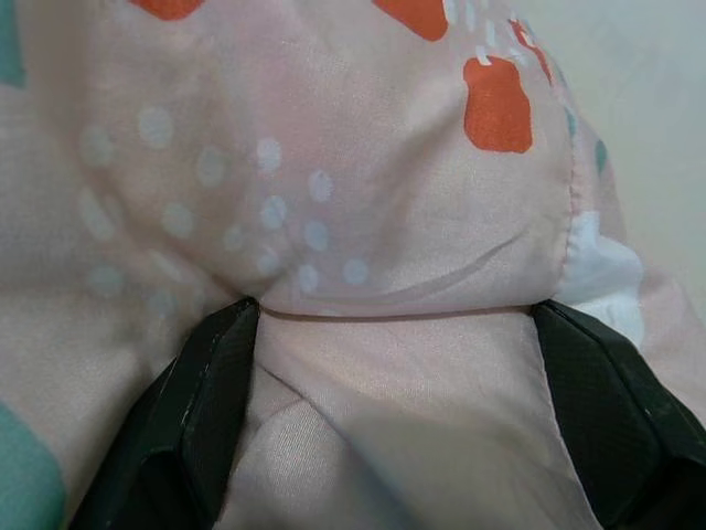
> Give an estimate of the distance between the spot at pixel 261,64 and the spot at pixel 264,60. Give it in cm. Format: JSON
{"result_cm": 0.1}
> Give an estimate of the distance between the spot at pixel 415,93 and the spot at pixel 453,415. Give it in cm. Format: JSON
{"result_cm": 6.7}
> Give an estimate of the distance between the spot at pixel 511,84 and the spot at pixel 47,462. Give it in cm. Format: JSON
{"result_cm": 10.6}
> Relative to the camera, is the spot at pixel 21,315 nearer than the spot at pixel 511,84? Format: JSON
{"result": true}
> Check which of the spot at pixel 47,462 and the spot at pixel 415,93 is farther from the camera. Format: JSON
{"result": "spot at pixel 415,93"}
> Give me the range from the camera to the spot at pixel 264,60. Give it in cm. Format: JSON
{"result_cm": 7.7}
